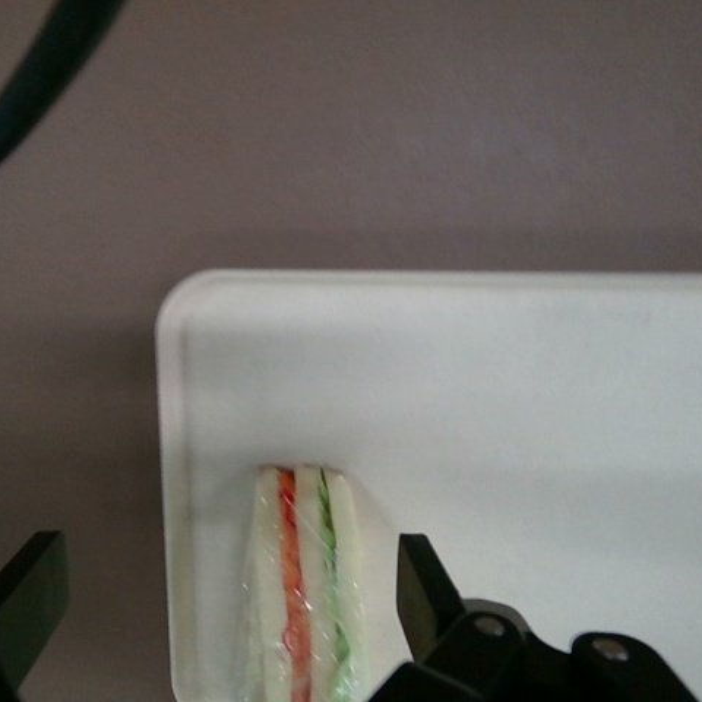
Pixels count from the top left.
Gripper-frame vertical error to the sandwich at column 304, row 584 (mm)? It's 62 mm down.
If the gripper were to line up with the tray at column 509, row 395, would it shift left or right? I'm going with right.
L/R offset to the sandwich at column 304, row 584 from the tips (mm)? It comes to 24 mm right.
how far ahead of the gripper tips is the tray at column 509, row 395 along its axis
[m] Estimated 0.113 m.
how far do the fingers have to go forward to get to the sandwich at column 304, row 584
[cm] It's 8.0 cm.
